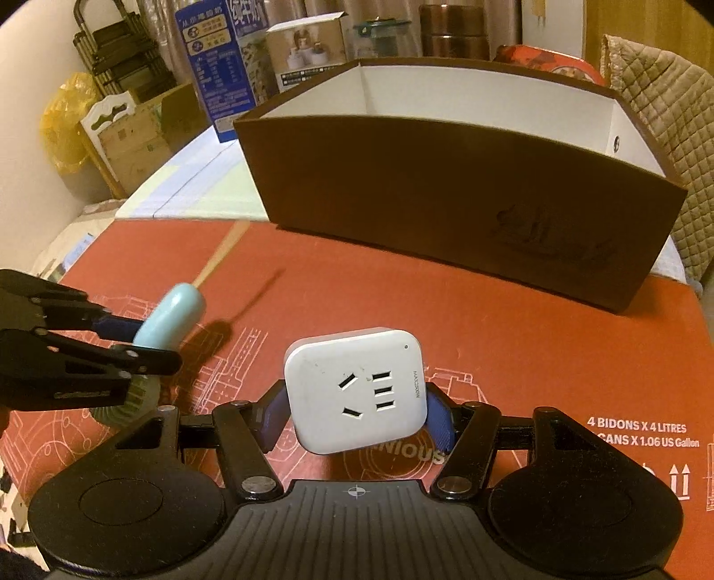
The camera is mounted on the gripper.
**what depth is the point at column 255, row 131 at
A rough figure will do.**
23 centimetres.

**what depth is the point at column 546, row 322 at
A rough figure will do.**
21 centimetres.

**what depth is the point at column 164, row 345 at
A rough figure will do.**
20 centimetres.

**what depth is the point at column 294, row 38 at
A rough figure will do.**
41 centimetres.

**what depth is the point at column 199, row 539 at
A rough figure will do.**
4 centimetres.

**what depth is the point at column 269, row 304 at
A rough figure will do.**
26 centimetres.

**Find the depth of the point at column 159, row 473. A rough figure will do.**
5 centimetres.

